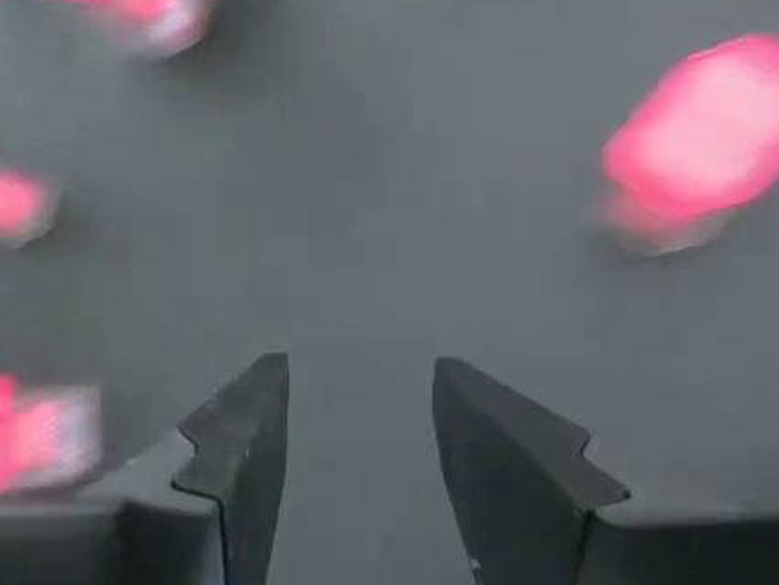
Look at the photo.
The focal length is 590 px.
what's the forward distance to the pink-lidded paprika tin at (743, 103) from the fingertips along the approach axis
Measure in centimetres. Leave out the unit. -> 15.2
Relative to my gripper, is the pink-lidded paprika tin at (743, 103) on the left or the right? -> right
